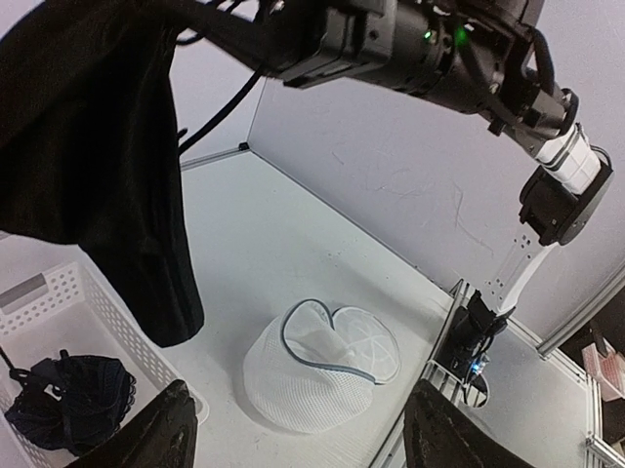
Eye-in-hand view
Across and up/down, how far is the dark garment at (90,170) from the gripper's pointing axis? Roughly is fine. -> 10 centimeters left, 6 centimeters up
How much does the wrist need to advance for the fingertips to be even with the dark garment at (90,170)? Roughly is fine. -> 7 centimeters
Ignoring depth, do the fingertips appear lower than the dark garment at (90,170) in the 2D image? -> yes
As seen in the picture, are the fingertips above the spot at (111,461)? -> yes
